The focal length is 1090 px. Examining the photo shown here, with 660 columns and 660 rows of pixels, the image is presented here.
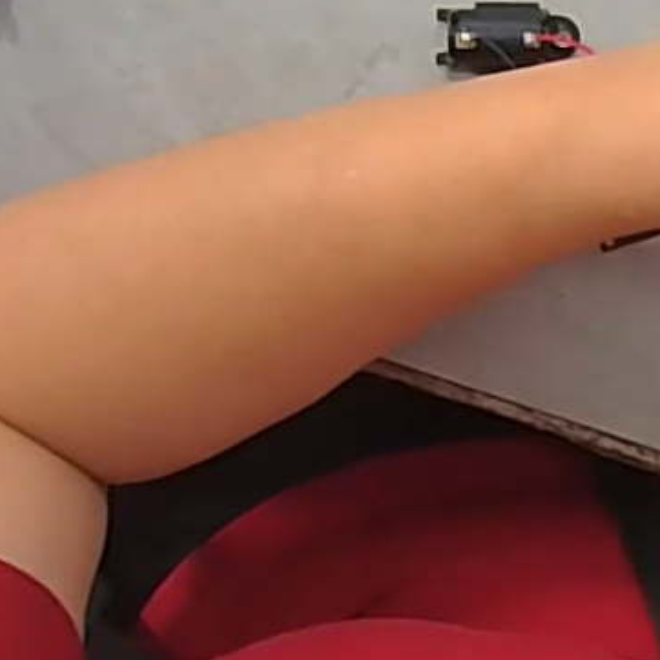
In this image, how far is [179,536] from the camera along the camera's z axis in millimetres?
429

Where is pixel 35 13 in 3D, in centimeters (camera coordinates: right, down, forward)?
(-8.1, -8.7, 29.8)

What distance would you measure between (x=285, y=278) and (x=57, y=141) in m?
0.106

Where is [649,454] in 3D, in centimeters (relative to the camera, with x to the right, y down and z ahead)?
(8.8, 3.4, 30.1)

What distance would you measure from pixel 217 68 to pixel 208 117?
0.014 meters

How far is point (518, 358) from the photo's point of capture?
29.7cm

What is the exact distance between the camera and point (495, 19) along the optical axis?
0.273 metres

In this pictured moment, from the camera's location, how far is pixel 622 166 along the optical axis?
0.686ft

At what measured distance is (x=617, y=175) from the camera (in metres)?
0.210

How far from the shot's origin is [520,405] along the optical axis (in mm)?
301

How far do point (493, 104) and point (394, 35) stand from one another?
0.260ft

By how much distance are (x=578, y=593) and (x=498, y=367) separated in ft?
0.235

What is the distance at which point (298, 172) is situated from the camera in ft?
0.746

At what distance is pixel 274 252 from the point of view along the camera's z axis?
229mm

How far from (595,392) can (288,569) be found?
0.112m

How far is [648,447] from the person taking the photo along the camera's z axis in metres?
0.299

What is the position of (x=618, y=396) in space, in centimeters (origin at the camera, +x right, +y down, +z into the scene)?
(7.9, 1.8, 29.6)
